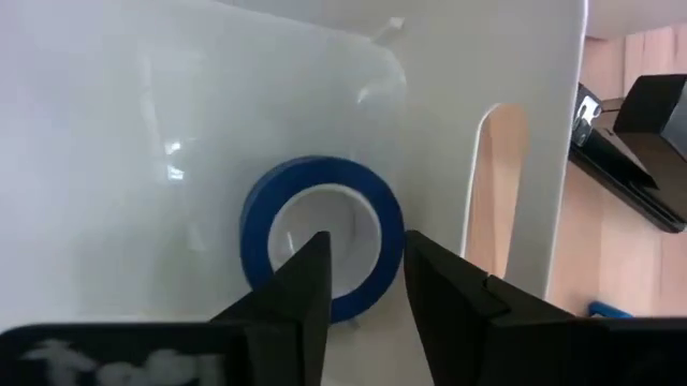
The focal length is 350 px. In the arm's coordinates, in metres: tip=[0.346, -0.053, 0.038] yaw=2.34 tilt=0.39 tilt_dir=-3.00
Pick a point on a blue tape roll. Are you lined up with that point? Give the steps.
Blue tape roll: at (389, 238)
Spot straight below the gripper: (344, 233)
Offset right in the picture ≈ 0.011 m
Offset up in the picture ≈ 0.001 m
Picture right, in the arm's axes = (cos(yaw), sin(yaw)) = (cos(2.34), sin(2.34)) = (-0.696, 0.718)
Picture up, in the arm's axes = (-sin(yaw), cos(yaw)) = (-0.718, -0.696)
Move = offset right × picture right + offset up × picture up = 0.011 × (-0.696, 0.718) + 0.001 × (-0.718, -0.696) = (-0.008, 0.007) m
Target = tip + move = (0.346, -0.053) + (-0.008, 0.007) = (0.338, -0.046) m
Distance to move = √((-0.008)² + 0.007²) = 0.011 m
Lined up (within 0.02 m)? 0.011 < 0.02, so yes
